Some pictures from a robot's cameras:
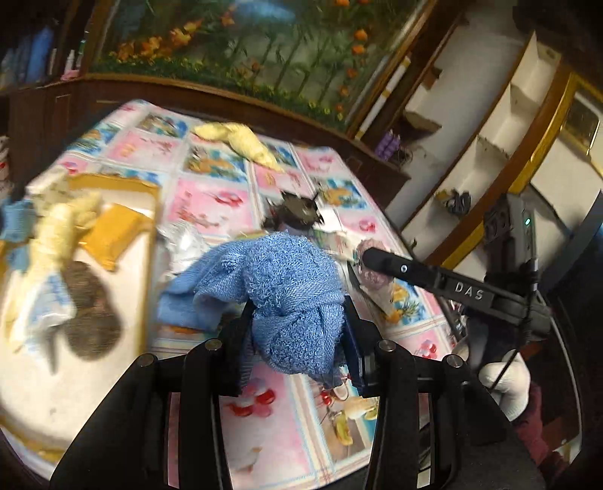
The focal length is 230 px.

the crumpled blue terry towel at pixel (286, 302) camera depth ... 3.8in
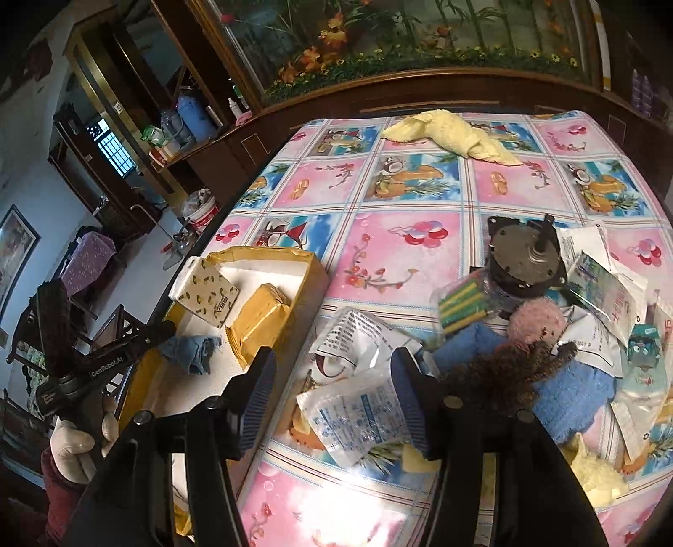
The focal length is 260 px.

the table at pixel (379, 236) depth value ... 10.9in
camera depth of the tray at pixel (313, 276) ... 9.2in
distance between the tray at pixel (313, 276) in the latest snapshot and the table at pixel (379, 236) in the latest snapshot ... 3.7in
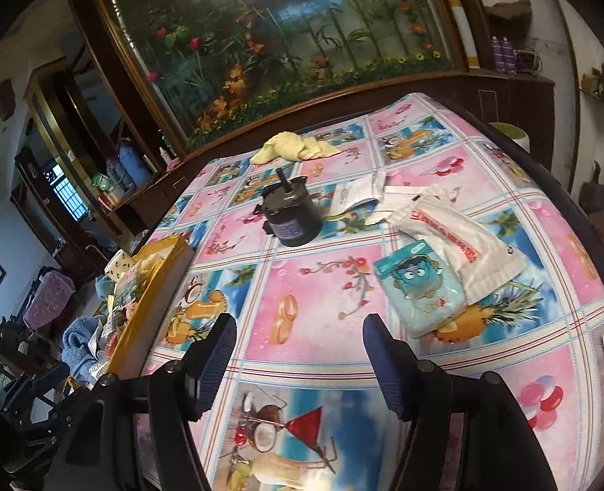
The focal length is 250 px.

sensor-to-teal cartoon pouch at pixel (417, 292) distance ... 6.5in
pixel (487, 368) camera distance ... 4.5in
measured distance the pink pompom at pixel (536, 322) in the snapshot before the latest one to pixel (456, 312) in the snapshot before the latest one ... 2.5in
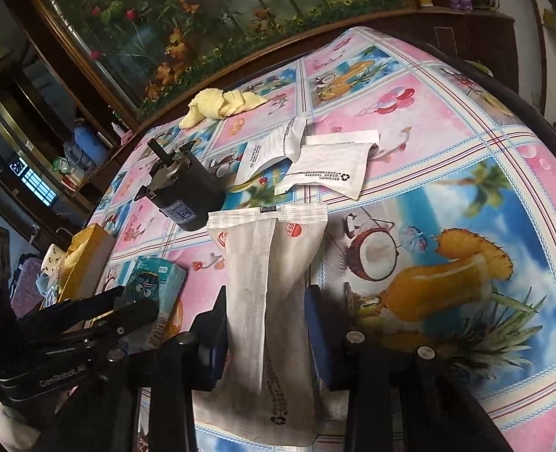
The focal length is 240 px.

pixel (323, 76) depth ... 12.4in
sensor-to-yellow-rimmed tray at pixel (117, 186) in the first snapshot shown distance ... 8.5in
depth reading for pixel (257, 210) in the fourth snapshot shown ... 5.6in
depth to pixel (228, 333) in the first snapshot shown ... 3.5in
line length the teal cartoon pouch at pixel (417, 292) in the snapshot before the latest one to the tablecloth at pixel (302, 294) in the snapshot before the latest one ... 4.4in
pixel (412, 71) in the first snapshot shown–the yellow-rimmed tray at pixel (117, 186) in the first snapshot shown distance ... 72.4in
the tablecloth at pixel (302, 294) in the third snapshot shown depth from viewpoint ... 9.2in
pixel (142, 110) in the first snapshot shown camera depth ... 16.4in
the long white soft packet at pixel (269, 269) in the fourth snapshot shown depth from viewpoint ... 4.4in
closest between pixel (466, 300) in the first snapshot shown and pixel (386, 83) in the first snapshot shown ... pixel (466, 300) in the first snapshot shown
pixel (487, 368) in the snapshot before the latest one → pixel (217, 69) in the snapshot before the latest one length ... 61.9in
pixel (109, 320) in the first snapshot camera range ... 5.2in
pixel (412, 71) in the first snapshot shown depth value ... 45.9in
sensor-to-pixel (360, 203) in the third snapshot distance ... 11.3in
